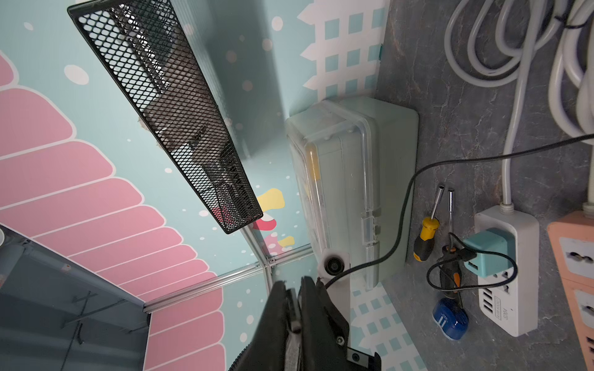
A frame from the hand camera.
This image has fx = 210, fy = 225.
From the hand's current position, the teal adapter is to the right.
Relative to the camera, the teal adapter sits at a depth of 24.0 centimetres.
